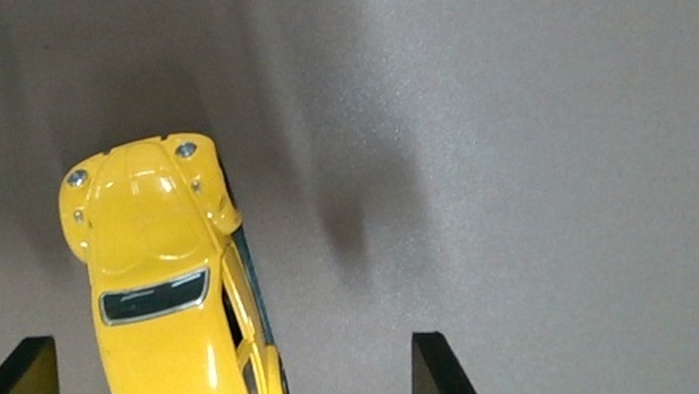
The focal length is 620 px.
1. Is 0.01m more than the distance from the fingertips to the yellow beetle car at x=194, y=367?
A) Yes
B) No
B) No
